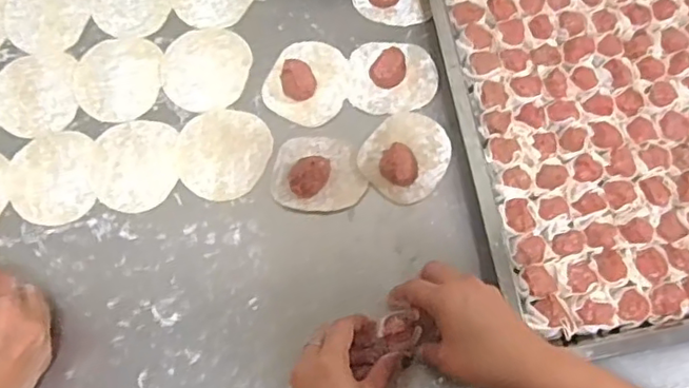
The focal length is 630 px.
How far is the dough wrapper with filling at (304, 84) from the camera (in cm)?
59.0
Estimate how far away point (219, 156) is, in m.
0.569
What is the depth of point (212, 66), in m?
0.599
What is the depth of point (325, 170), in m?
0.545
